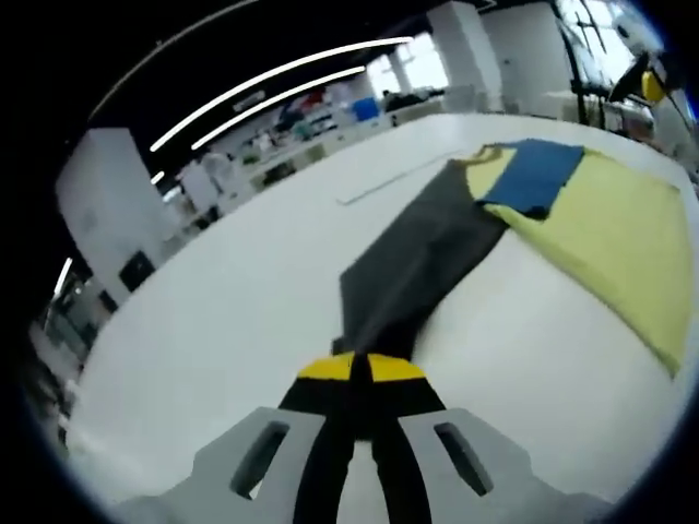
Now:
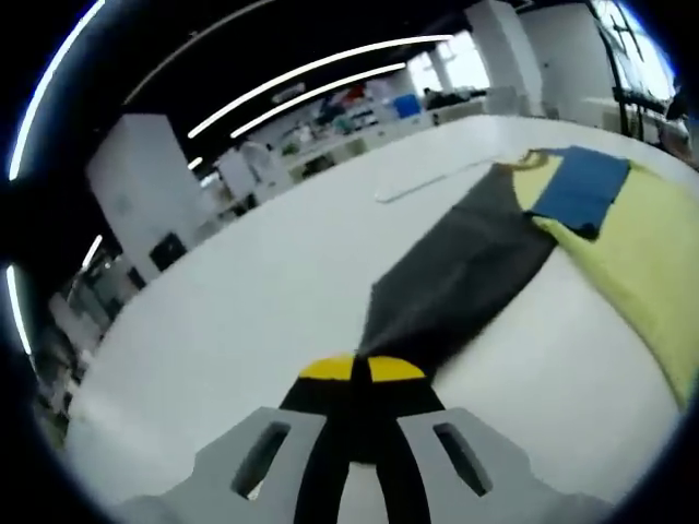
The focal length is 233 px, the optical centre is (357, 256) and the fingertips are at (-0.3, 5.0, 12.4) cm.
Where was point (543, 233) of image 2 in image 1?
[494, 218]
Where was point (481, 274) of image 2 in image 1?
[440, 260]
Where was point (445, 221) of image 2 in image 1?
[403, 215]
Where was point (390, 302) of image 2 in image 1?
[361, 293]
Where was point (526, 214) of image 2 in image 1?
[479, 203]
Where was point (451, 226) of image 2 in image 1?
[409, 219]
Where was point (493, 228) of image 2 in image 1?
[449, 218]
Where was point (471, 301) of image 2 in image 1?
[430, 283]
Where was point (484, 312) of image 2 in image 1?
[443, 292]
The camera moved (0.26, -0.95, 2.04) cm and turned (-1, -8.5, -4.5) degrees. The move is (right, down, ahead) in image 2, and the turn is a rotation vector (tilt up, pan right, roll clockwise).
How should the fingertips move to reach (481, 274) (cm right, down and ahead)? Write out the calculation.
Same point in image 1: (440, 260)
Lens distortion: too large to triangulate
Depth ≈ 16.3 cm
Right of the camera ≈ 9.6 cm
Down from the camera ≈ 1.4 cm
Offset = (right, down, depth) - fingertips = (9.6, 1.4, 16.3) - (-0.3, 5.0, 12.4) = (9.9, -3.6, 3.9) cm
If I closed now, would that point be between the fingertips? no
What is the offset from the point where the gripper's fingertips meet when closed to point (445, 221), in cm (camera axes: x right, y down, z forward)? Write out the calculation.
Same point in image 1: (403, 215)
Lens distortion: small
Without the rotation = (403, 215) rotated by (1, 8.5, 4.5) degrees = (444, 214)
Disparity in y = 214 - 221 = -7 px, too small to triangulate
Depth ≈ 25.1 cm
Right of the camera ≈ 10.0 cm
Down from the camera ≈ -4.0 cm
Offset = (right, down, depth) - fingertips = (10.0, -4.0, 25.1) - (-0.3, 5.0, 12.4) = (10.3, -9.0, 12.7) cm
If I closed now, would that point be between the fingertips? no
